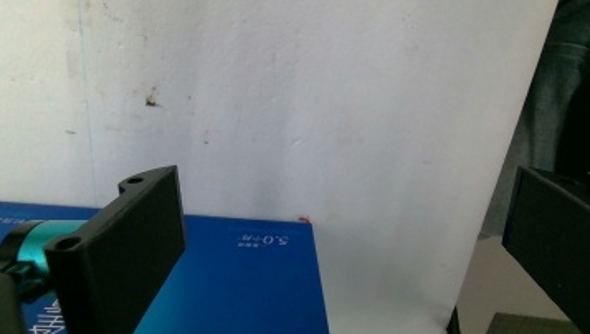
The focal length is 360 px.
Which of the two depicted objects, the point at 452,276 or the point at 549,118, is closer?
the point at 452,276

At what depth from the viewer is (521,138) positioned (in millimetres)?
389

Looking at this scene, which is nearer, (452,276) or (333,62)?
(333,62)

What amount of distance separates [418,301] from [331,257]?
96mm

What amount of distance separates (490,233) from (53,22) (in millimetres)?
480

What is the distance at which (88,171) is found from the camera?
258mm

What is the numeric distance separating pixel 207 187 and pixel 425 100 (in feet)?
0.556

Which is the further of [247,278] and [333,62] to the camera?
[333,62]

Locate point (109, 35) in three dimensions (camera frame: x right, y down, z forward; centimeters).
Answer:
(-11.5, -8.2, 22.9)

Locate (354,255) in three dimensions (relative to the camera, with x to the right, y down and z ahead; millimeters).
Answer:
(49, 73, 293)

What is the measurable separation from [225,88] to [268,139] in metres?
0.045

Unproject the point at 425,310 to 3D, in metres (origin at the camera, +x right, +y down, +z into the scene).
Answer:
(0.119, 0.130, 0.317)

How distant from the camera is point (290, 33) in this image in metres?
0.233

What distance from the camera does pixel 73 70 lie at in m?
0.235

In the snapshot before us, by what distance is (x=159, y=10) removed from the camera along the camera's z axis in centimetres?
22.5

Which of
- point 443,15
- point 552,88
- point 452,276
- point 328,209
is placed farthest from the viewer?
point 552,88

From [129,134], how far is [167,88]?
43mm

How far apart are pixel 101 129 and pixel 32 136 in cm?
4.6

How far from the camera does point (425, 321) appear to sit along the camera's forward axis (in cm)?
32.2

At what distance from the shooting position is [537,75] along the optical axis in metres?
0.375

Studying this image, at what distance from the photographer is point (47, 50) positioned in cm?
23.1

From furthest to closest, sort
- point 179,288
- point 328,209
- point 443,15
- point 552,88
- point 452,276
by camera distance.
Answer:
point 552,88, point 452,276, point 328,209, point 443,15, point 179,288

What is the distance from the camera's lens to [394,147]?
0.861 feet
